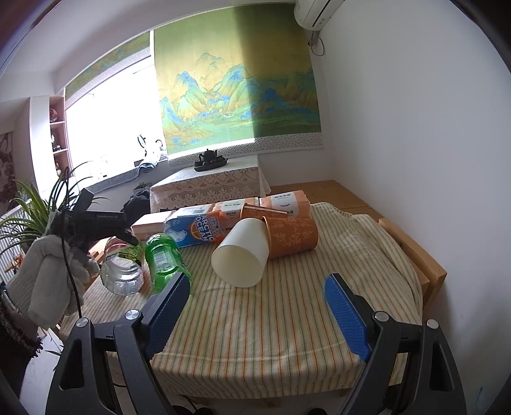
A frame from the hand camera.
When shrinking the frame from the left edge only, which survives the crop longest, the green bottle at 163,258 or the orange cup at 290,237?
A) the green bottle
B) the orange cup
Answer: B
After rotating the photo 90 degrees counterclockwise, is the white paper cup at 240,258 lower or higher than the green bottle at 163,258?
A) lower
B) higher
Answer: B
